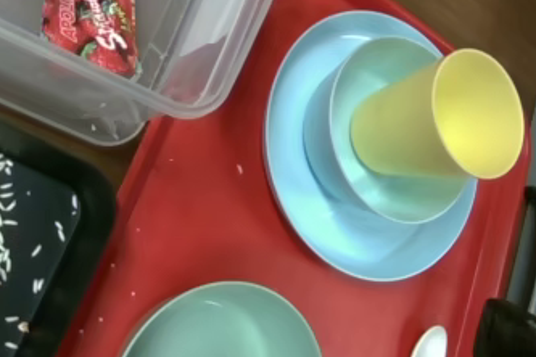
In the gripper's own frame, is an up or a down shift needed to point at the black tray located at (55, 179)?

Down

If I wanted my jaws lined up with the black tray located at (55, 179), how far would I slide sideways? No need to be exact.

Left by 4 inches

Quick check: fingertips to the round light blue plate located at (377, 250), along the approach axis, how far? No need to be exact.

9 inches

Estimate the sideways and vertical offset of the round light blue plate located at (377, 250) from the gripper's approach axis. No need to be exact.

Right by 4 inches / down by 6 inches

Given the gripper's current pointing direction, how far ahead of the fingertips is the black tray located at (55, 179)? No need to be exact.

7 inches

